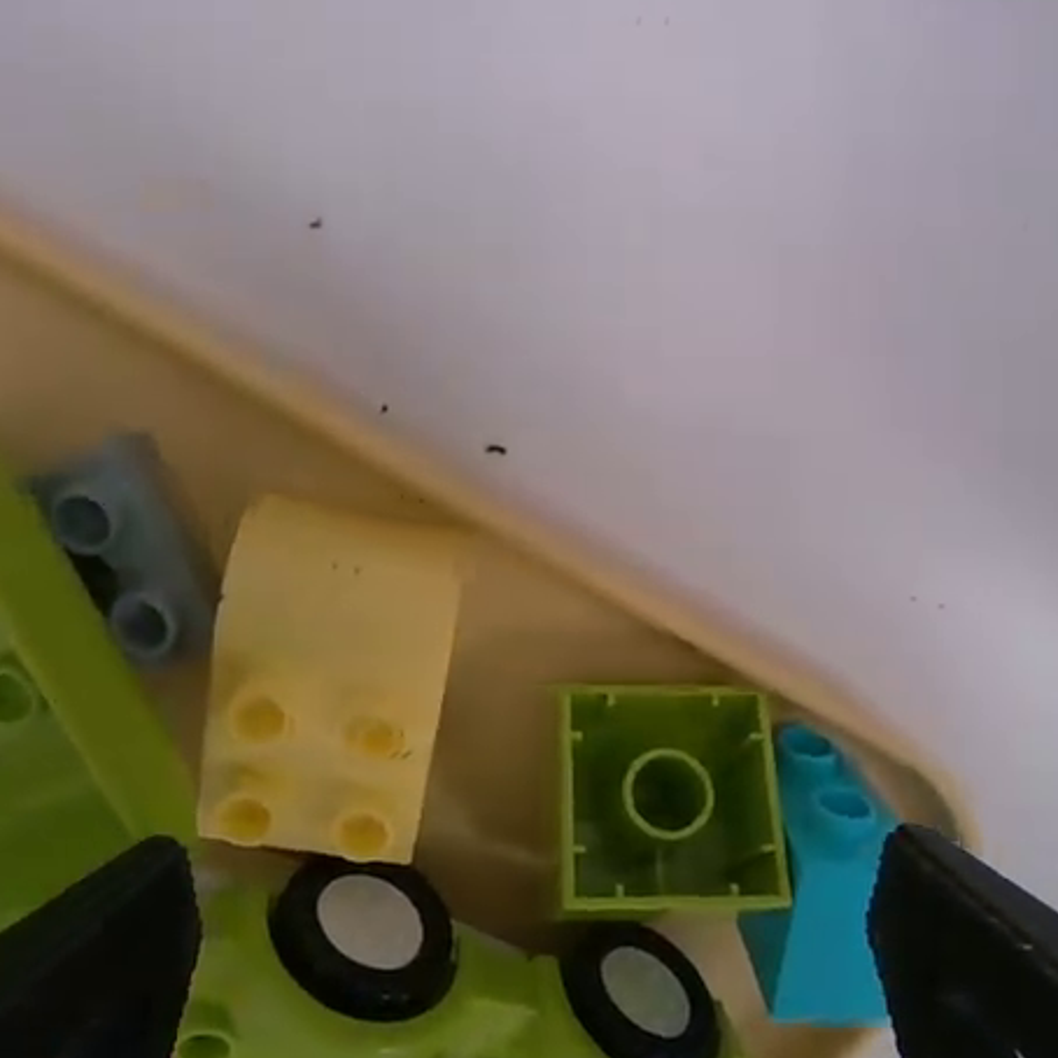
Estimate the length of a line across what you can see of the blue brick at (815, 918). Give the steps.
True size ≈ 4.2 cm
Endpoints: (810, 1023), (826, 739)
Apparent size = √((826 - 810)² + (1023 - 739)²) = 284 px
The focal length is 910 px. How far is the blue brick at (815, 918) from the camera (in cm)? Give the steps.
Distance from the camera = focal length · true size / apparent size = 910 · 4.2 / 284 = 13.5 cm
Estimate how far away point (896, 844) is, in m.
0.09
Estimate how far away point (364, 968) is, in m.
0.13
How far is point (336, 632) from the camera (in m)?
0.12
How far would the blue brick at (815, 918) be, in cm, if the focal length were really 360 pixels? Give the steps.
Distance from the camera = focal length · true size / apparent size = 360 · 4.2 / 284 = 5.3 cm
